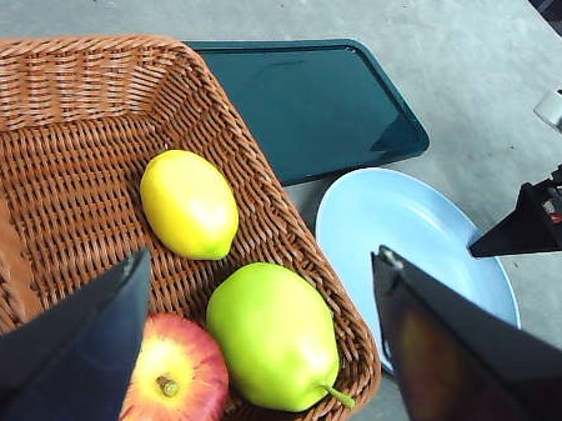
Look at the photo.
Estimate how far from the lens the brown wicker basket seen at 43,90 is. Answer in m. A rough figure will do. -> 0.39 m
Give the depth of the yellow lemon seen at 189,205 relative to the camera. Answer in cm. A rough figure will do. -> 35 cm
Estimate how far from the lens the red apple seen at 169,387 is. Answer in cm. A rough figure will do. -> 27 cm
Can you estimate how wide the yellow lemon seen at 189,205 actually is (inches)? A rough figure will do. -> 2 in
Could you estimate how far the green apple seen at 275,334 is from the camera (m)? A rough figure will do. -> 0.30 m
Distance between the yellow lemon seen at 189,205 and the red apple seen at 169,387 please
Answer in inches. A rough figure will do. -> 4 in
